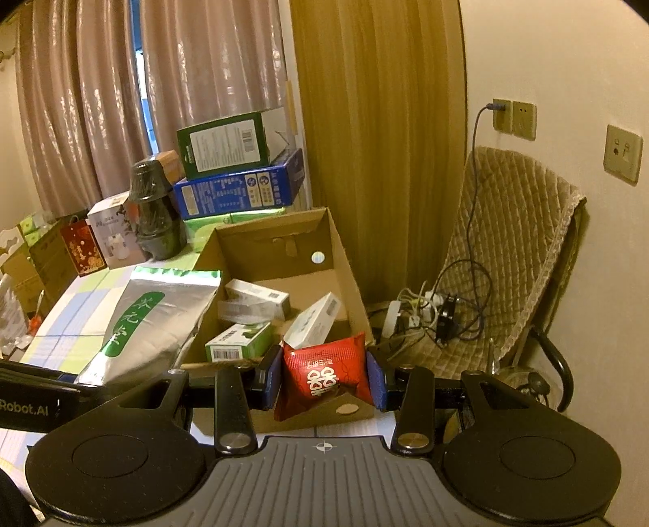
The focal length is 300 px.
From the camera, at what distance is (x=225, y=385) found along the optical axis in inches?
3.14

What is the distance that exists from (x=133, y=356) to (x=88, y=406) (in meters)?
0.047

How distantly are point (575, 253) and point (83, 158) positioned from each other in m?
2.186

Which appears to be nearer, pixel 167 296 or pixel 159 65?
pixel 167 296

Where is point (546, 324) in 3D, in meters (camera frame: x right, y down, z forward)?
(0.531, 0.102, 0.576)

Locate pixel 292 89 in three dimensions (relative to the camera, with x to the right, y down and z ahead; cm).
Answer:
(-11.2, -69.3, 94.3)

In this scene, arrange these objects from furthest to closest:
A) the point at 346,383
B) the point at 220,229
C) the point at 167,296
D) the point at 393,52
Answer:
the point at 393,52, the point at 220,229, the point at 167,296, the point at 346,383

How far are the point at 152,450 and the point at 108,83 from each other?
1928 millimetres

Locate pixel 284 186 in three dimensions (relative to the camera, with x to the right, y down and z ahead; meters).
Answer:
(-0.080, -0.199, 0.615)

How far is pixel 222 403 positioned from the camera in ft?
0.231

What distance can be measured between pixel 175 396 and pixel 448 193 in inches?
39.22

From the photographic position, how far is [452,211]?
37.03 inches

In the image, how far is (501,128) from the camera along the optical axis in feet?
2.030

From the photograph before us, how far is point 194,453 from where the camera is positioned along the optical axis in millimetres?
50

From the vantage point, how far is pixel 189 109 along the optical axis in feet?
4.303

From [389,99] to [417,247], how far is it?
1.634 ft

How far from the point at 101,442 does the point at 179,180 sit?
2.498ft

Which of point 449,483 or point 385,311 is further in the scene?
point 385,311

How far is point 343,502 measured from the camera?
0.041m

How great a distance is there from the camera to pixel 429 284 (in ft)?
3.545

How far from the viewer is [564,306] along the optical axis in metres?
0.527

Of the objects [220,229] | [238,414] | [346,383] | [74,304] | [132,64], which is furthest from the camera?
[132,64]

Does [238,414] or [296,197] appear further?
[296,197]
